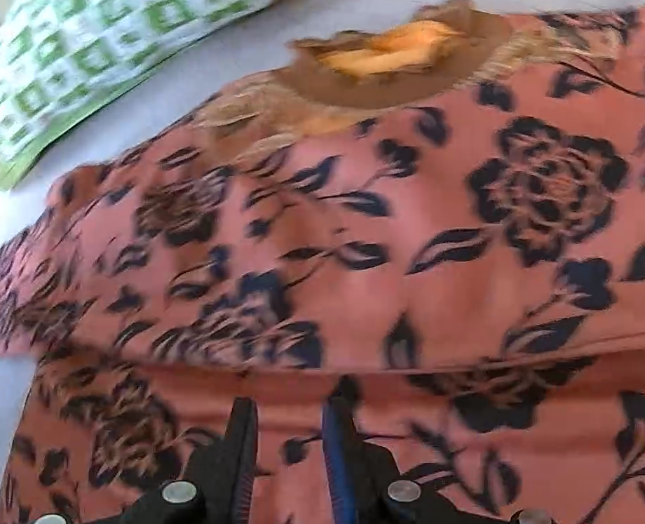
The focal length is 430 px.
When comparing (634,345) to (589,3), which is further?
(589,3)

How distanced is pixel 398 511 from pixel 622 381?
0.10 meters

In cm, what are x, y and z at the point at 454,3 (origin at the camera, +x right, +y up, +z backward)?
(9.4, 17.8, -25.0)

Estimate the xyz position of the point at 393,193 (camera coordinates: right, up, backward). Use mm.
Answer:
(32, 30, -188)

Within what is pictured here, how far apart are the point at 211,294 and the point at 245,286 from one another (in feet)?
0.06

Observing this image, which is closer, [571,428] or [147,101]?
[571,428]

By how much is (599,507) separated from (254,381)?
0.14 metres

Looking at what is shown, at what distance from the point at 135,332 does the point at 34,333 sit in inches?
4.70

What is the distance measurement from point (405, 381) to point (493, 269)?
0.05 metres

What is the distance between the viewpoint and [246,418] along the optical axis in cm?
10.1

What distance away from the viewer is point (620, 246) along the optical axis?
0.448ft

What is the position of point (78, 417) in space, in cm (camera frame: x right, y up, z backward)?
(-13.2, -8.3, -19.7)

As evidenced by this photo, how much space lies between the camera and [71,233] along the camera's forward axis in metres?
0.28

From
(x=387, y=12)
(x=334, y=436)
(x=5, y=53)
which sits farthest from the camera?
(x=5, y=53)

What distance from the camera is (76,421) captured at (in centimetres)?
20.2

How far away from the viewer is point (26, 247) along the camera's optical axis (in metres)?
0.37

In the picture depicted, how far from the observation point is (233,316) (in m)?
0.19

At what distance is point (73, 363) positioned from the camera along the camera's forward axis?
0.744 ft

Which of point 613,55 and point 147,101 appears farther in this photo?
point 147,101

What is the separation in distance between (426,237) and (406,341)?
1.74 inches

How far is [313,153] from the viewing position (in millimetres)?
222

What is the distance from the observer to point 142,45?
385 millimetres

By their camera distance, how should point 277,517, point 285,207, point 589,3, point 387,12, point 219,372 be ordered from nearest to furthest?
point 277,517
point 219,372
point 285,207
point 589,3
point 387,12
